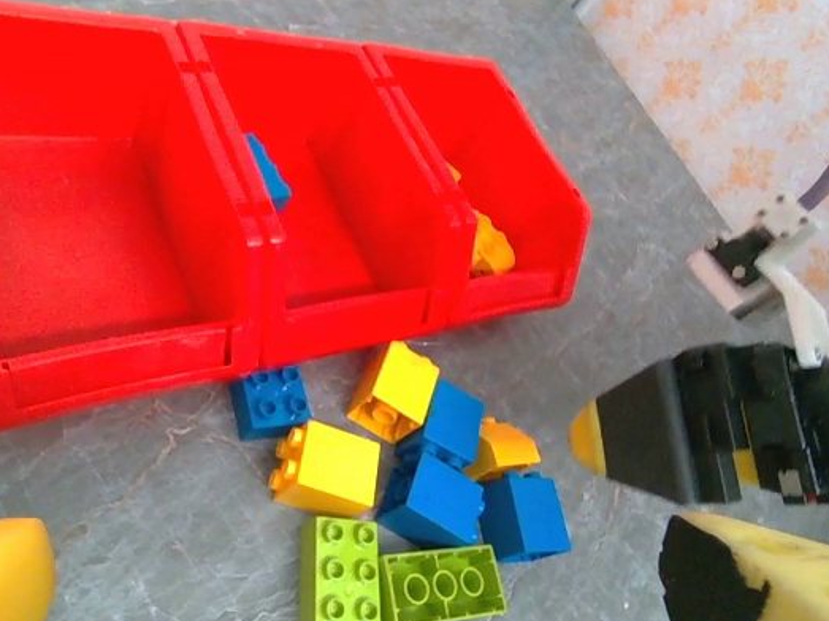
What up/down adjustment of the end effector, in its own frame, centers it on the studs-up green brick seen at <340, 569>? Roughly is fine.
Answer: The gripper should go 6 in down.
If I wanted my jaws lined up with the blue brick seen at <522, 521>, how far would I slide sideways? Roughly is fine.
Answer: From here, 3 in right.
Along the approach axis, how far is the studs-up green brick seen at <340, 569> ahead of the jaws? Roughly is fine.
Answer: That'd be 5 in.
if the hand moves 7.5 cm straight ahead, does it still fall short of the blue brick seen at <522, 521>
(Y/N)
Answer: Y.
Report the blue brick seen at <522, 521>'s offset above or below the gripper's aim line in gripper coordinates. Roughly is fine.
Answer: You'd move 6 in down.
